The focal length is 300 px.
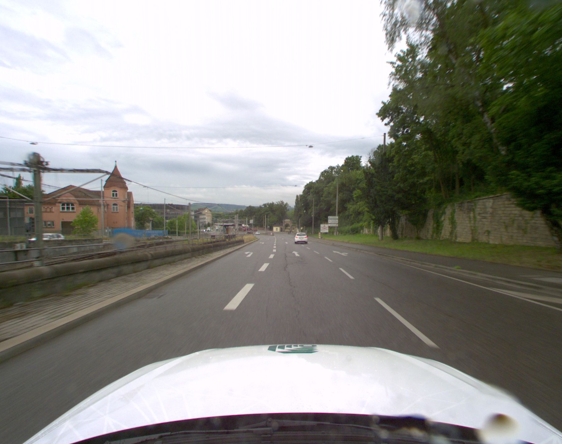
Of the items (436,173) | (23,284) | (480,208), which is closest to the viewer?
(23,284)

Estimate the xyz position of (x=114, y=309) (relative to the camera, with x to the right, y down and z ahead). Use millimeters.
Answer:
(-3307, 1741, 5999)

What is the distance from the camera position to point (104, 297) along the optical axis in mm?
6391

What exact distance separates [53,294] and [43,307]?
4.27 feet

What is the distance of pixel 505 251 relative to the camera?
47.3ft

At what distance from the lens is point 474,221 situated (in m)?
20.6

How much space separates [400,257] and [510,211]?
8077 mm

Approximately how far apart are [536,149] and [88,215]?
63889 millimetres

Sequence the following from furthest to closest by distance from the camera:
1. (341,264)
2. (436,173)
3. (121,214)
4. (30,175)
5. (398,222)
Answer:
1. (121,214)
2. (398,222)
3. (436,173)
4. (30,175)
5. (341,264)

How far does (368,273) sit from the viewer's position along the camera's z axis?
10.4 metres

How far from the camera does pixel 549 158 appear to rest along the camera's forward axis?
35.2 feet

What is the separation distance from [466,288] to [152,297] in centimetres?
786

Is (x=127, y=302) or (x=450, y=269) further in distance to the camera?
(x=450, y=269)

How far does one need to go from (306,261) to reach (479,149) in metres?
9.05

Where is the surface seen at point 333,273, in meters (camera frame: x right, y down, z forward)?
(1.90, 1.82, 10.55)

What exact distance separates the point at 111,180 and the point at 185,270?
267 feet

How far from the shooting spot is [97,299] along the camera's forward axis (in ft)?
20.6

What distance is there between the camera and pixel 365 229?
45841 millimetres

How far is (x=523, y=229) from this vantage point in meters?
16.4

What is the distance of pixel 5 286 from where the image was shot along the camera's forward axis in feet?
18.8

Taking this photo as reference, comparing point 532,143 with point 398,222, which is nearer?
point 532,143

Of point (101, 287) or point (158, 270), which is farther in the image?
point (158, 270)

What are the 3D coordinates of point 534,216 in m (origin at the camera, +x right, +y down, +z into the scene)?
(13.68, -0.25, 15.77)
